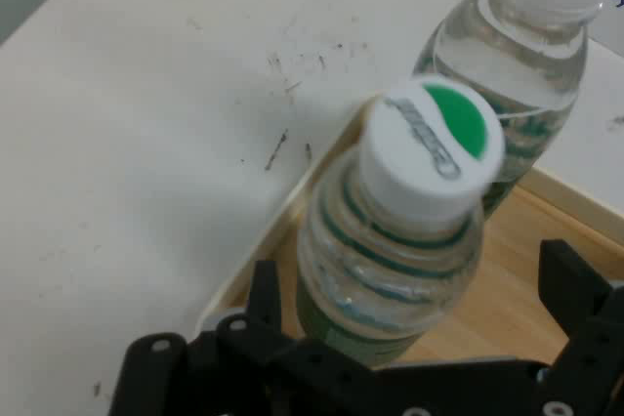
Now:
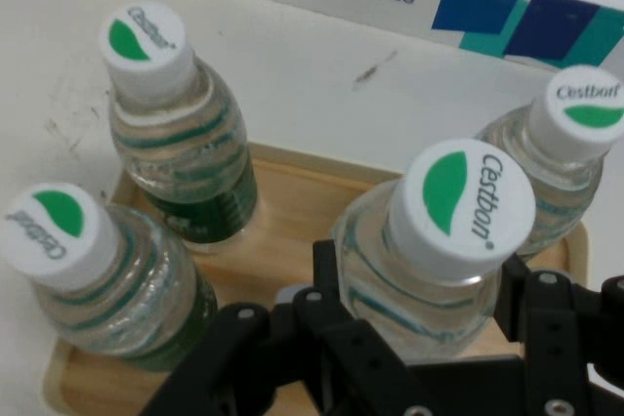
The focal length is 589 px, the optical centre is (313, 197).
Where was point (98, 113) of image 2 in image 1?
[324, 63]
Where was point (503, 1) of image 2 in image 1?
out of view
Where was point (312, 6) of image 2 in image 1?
hidden
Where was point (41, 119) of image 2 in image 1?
[266, 51]
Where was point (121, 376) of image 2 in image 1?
hidden
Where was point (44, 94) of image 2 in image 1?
[276, 27]
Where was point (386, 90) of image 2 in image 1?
out of view
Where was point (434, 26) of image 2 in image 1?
out of view
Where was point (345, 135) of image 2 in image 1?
[587, 175]
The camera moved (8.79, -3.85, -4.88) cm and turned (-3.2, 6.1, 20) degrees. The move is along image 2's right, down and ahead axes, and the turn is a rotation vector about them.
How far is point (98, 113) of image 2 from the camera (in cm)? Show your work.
Match in image 1: (324, 63)
Lens distortion: small
Corrected for the turn = (324, 63) rotated by (3.2, -6.1, -20) degrees = (209, 43)
Shift in x = 209 - 98 = 111 px
Pixels from centre = 209 - 313 = -104 px
Depth = (focal length × move right - pixels from centre × move ahead) / shift = (589 × 8.79 - (-104) × (-4.88)) / 111 = (5177.31 - 507.52) / 111 = 4669.79 / 111 = 42.1 cm
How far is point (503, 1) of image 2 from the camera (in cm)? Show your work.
Match in image 1: out of view, so can't triangulate
Depth by eye ≈ 40.4 cm
